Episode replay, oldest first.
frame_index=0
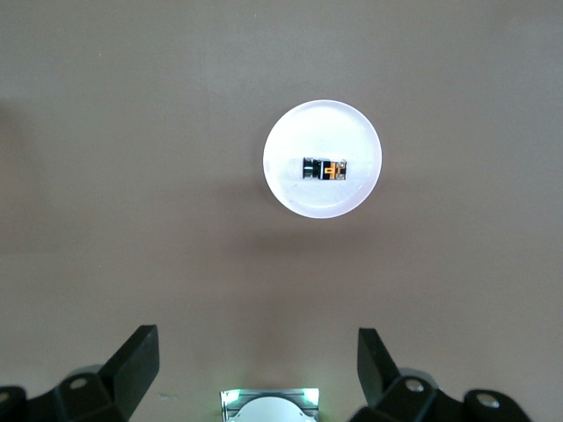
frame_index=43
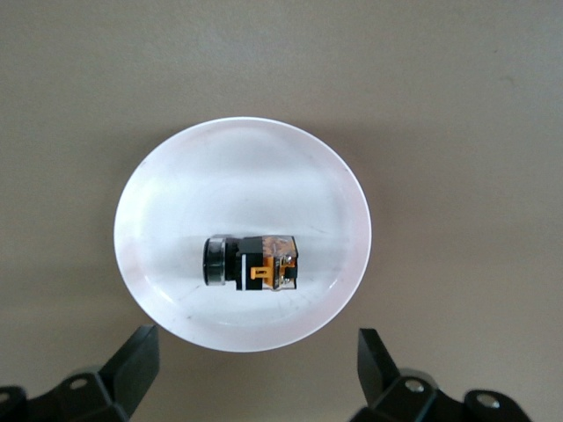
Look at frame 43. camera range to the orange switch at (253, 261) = 23.6 centimetres
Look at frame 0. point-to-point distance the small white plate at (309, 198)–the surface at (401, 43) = 27.0 centimetres
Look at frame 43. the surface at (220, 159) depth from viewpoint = 24.2 centimetres
